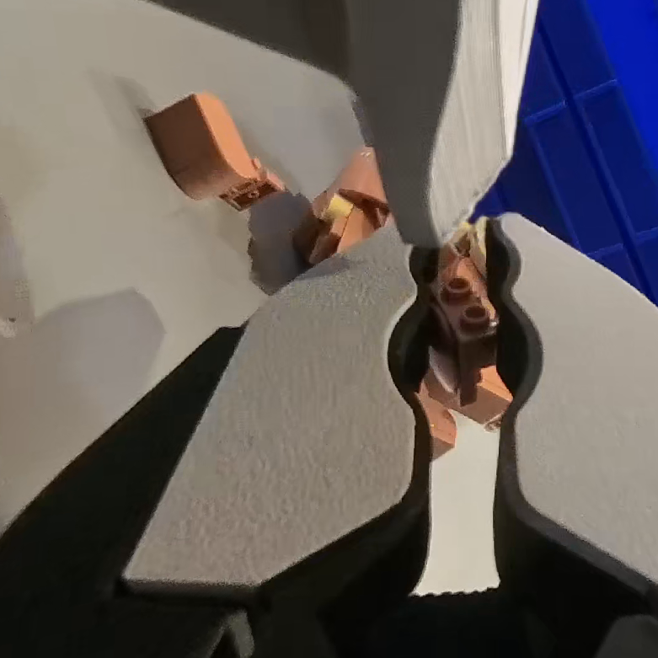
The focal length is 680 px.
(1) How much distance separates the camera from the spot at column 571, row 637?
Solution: 74 mm
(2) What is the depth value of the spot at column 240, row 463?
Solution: 80 mm
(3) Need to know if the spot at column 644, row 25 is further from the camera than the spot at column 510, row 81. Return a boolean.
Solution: True
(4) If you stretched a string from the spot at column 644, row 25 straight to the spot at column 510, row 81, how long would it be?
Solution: 271 mm
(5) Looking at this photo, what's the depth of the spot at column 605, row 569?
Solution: 64 mm
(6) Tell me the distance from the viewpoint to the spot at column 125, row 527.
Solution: 76 mm
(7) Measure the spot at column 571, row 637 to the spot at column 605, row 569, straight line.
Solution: 14 mm
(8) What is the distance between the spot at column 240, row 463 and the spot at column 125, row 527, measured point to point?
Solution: 12 mm
